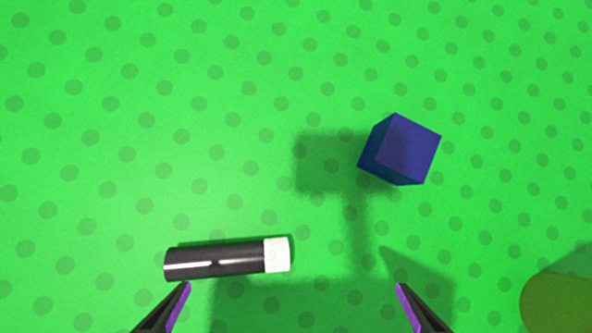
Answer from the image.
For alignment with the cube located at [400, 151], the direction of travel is right.
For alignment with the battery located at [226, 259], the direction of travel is left.
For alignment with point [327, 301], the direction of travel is right.
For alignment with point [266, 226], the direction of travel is left.
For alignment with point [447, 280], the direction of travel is right.
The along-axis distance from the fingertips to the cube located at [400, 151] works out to 0.05 meters.
